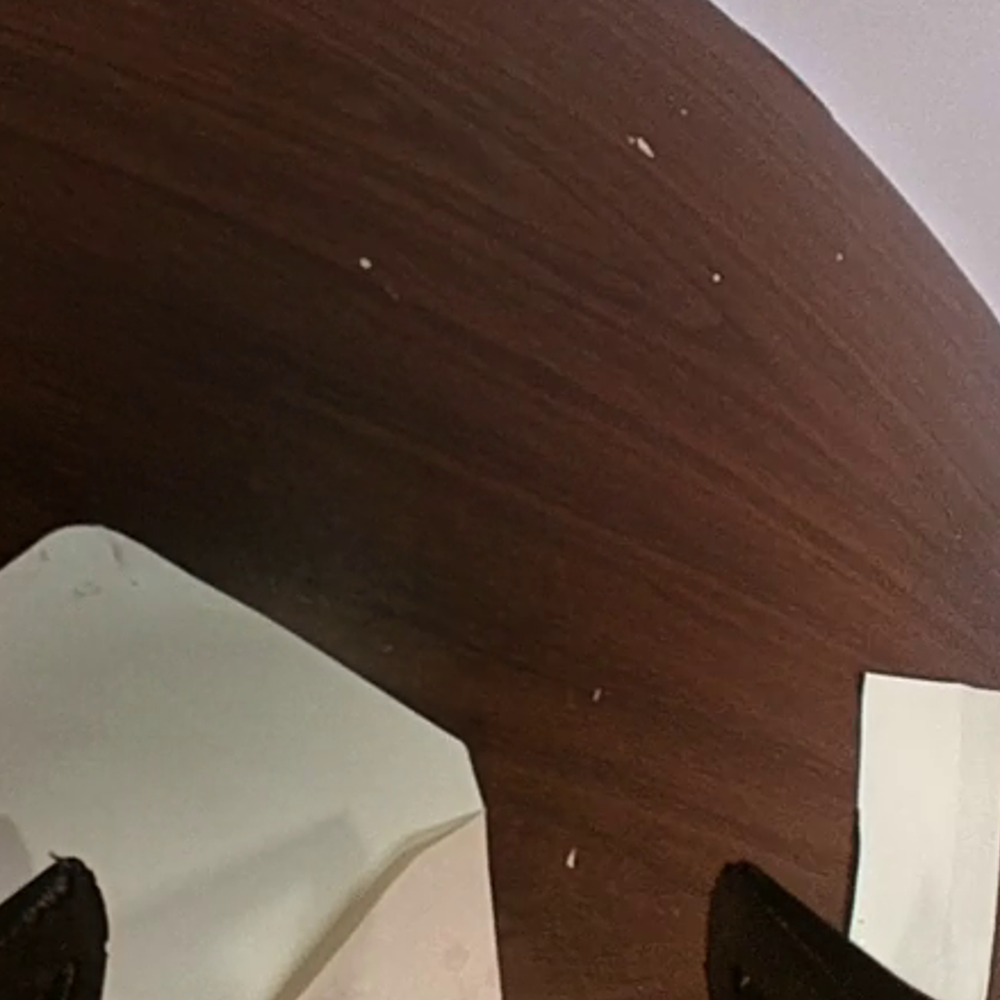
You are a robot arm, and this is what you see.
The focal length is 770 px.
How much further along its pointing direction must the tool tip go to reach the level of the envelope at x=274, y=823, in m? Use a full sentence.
Only counting the approach direction, the envelope at x=274, y=823 is forward of the fingertip plane by 0.040 metres.

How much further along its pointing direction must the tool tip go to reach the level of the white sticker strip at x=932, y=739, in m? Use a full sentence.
Only counting the approach direction, the white sticker strip at x=932, y=739 is forward of the fingertip plane by 0.149 metres.

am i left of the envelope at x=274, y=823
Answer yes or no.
no

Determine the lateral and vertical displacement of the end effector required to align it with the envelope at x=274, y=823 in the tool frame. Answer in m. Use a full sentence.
To line the gripper up with the envelope at x=274, y=823 in its own frame, it should move 0.026 metres to the left and 0.025 metres down.

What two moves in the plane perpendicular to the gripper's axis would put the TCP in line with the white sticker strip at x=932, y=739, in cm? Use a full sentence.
To line the gripper up with the white sticker strip at x=932, y=739 in its own frame, it should move 23.5 centimetres to the right and 11.6 centimetres down.

